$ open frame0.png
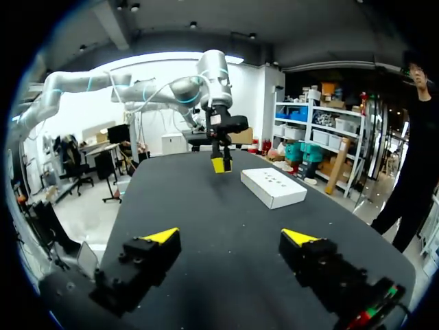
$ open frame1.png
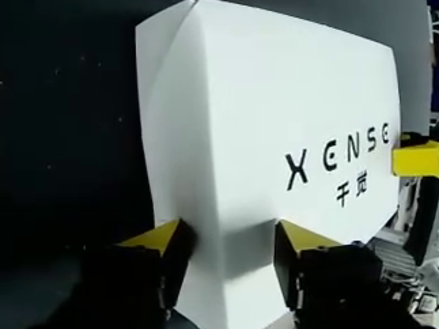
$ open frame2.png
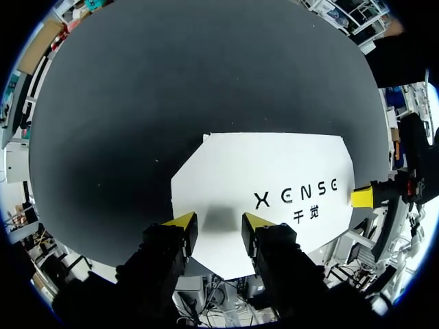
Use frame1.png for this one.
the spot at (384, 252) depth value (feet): 6
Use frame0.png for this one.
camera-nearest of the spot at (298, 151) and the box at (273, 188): box at (273, 188)
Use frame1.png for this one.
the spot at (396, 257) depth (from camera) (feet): 5
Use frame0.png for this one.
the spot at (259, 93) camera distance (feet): 11
